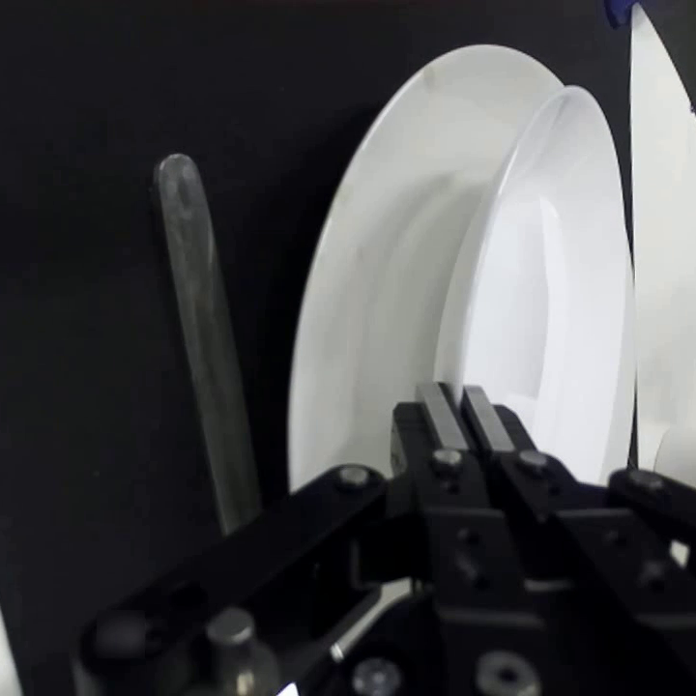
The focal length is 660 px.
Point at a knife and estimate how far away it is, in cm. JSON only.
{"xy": [205, 330], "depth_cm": 17.1}
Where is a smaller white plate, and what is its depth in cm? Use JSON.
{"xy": [549, 243], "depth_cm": 27.0}
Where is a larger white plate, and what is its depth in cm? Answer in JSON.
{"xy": [379, 289], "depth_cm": 20.0}
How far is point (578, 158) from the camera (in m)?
0.253
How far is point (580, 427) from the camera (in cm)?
29.3
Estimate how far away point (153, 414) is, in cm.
16.4
